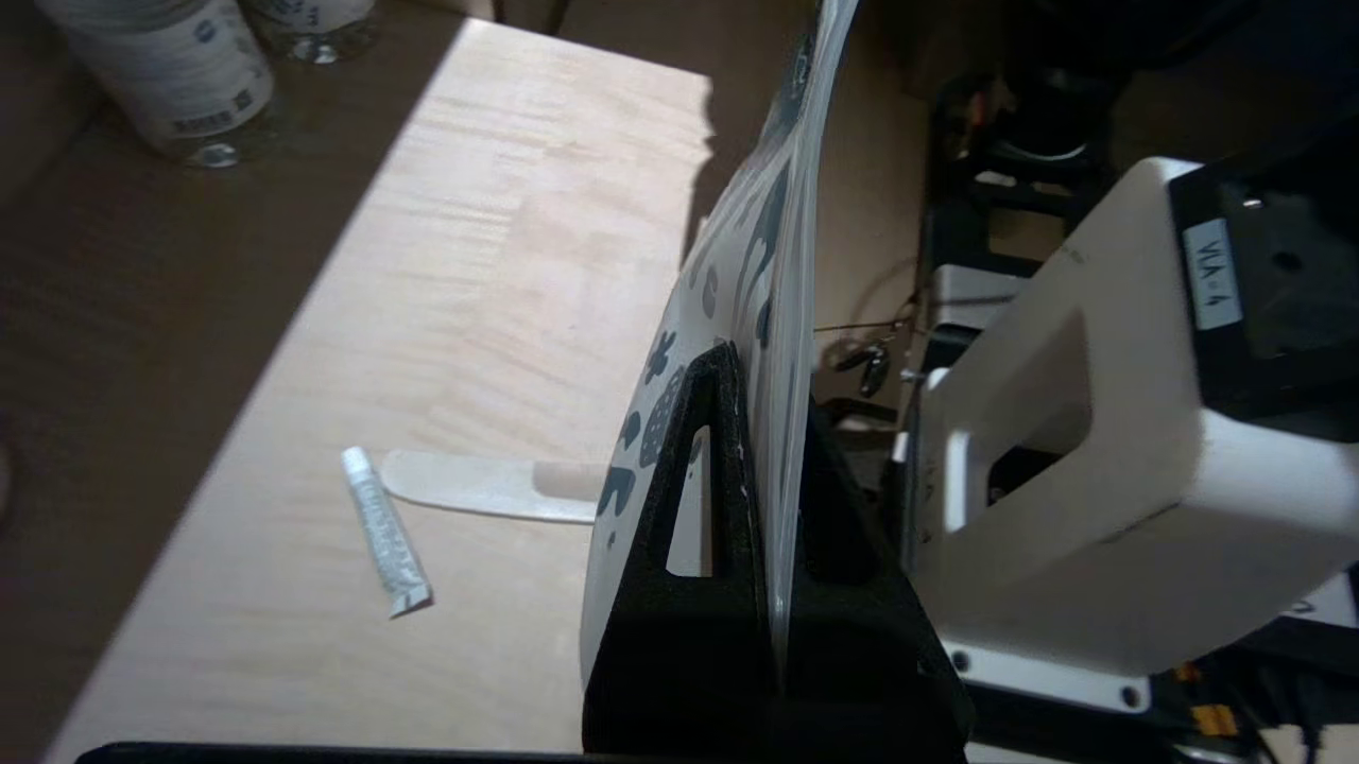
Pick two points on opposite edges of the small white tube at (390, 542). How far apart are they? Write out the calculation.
True span ~ 7.2 cm
Opposite edges: (359, 446), (413, 610)
Span in the image = sqrt((413 - 359)**2 + (610 - 446)**2) = 173 px
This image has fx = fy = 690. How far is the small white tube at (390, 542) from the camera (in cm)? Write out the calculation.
Distance = focal length * true span / span in the image = 690 * 7.2 / 173 = 28.7 cm
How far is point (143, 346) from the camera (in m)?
0.304
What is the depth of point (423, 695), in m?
0.257
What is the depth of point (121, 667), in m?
0.249
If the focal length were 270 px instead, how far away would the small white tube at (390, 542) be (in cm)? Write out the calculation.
Distance = focal length * true span / span in the image = 270 * 7.2 / 173 = 11.2 cm
